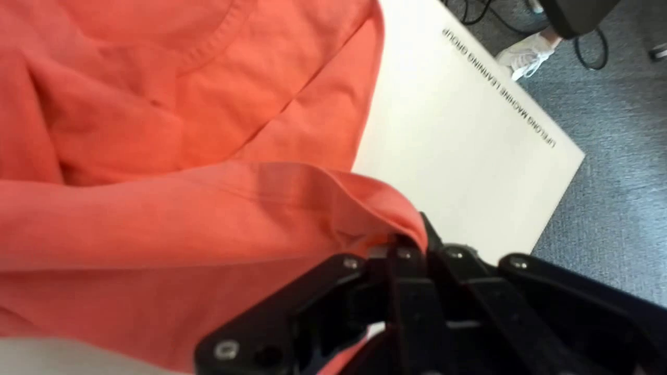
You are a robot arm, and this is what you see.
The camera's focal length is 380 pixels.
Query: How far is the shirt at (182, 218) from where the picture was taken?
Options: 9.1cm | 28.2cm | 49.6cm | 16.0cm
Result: 16.0cm
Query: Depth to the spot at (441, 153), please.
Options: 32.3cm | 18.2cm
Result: 32.3cm
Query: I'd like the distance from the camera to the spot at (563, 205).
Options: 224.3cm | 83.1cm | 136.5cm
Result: 136.5cm
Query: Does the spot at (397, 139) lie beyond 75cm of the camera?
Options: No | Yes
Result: No
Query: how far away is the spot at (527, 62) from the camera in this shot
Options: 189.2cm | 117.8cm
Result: 117.8cm
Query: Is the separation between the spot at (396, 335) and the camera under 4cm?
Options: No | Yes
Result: No
